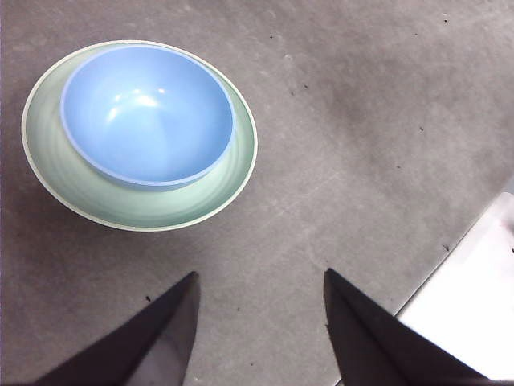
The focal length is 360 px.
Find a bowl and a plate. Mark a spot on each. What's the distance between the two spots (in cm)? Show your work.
Bowl: pixel (147, 113), depth ≈ 35.4 cm
Plate: pixel (128, 204), depth ≈ 30.9 cm
Difference across the image ≈ 8.7 cm
Depth difference = 35.4 - 30.9 = 4.5 cm
Distance = √(difference across the image² + depth difference²) = √(8.7² + 4.5²) = 9.8 cm
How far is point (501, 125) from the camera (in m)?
0.538
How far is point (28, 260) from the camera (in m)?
0.279
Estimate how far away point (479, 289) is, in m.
0.399
